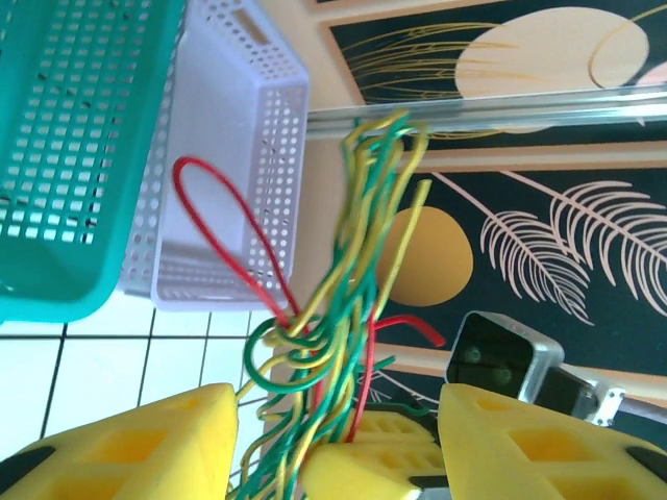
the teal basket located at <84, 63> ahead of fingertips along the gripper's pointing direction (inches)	10.1
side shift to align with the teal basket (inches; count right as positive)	-7.2
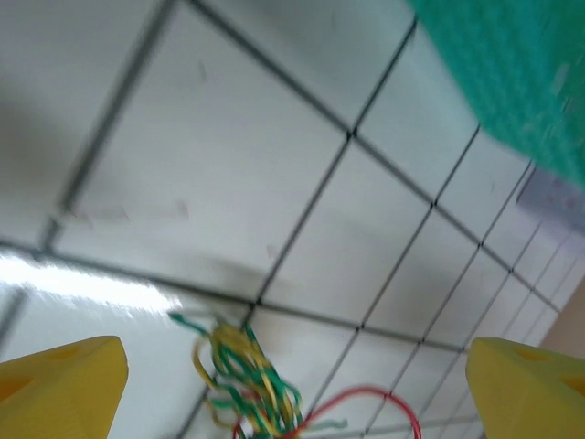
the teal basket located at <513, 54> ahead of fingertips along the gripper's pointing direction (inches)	3.2
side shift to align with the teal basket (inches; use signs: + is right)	+3.3
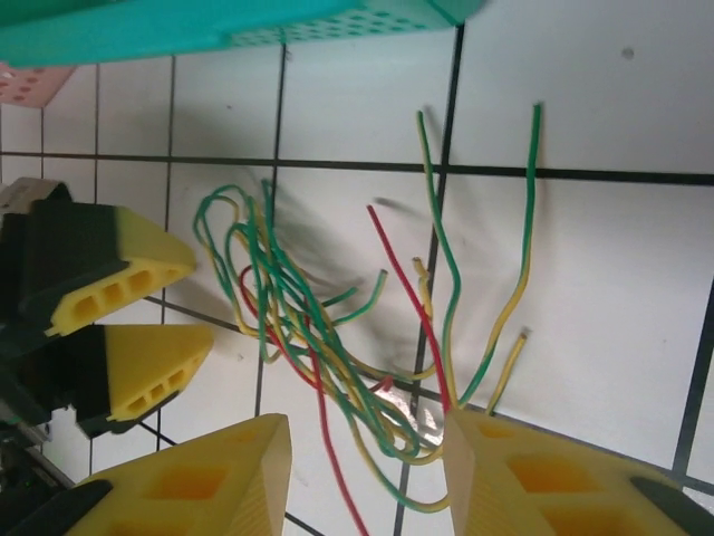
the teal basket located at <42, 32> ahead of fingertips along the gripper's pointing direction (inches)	4.5
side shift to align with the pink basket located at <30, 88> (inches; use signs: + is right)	-10.8
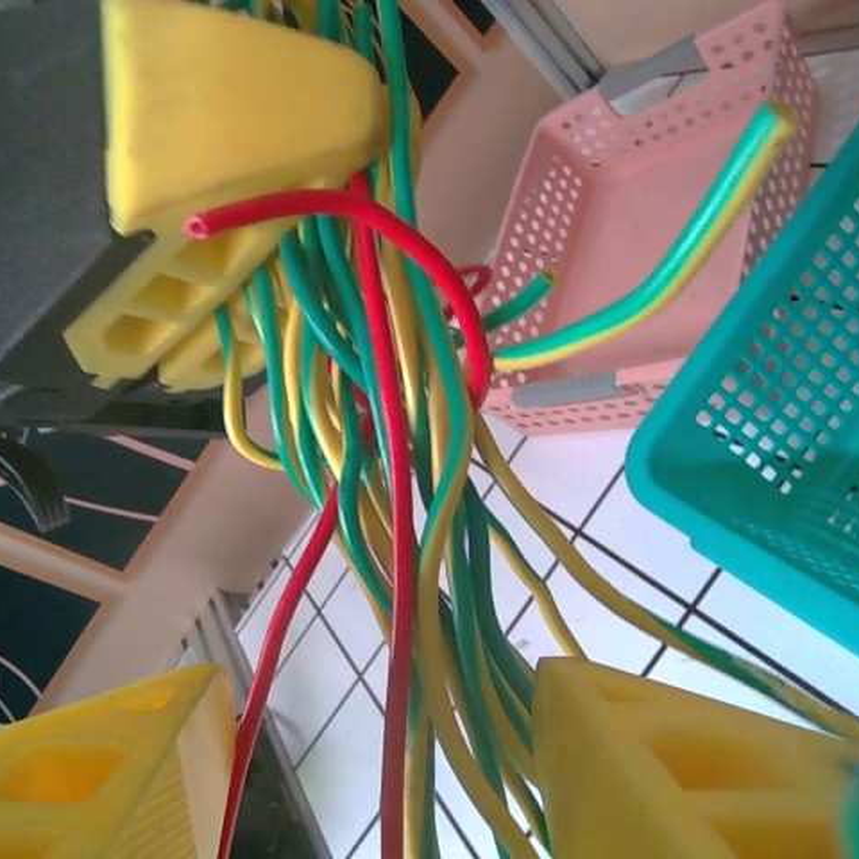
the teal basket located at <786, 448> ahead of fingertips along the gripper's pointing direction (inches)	10.2
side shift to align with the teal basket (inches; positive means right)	+8.6
